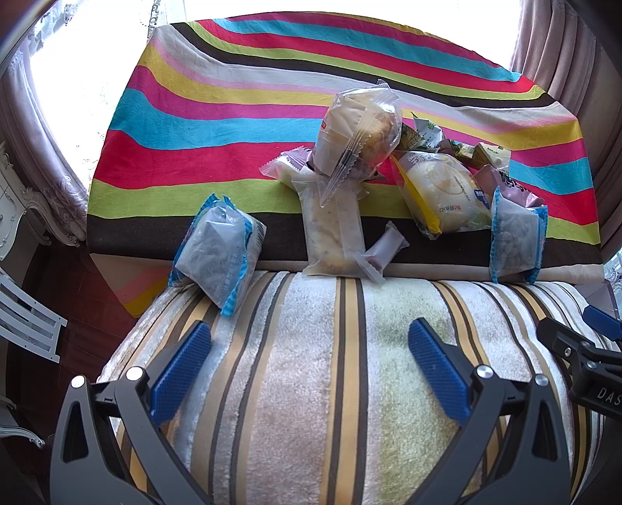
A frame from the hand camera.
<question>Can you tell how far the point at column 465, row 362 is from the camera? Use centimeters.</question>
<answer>Depth: 7.1 cm.</answer>
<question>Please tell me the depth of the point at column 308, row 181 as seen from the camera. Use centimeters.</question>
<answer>Roughly 17.0 cm from the viewpoint.</answer>
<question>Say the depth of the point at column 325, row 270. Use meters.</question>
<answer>The depth is 0.154 m.</answer>
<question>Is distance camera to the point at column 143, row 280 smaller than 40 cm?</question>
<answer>Yes.</answer>
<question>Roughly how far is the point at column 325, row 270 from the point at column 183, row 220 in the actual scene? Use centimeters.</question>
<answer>They're about 13.7 cm apart.</answer>
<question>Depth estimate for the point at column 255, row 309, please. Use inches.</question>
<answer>It's about 4.9 in away.</answer>
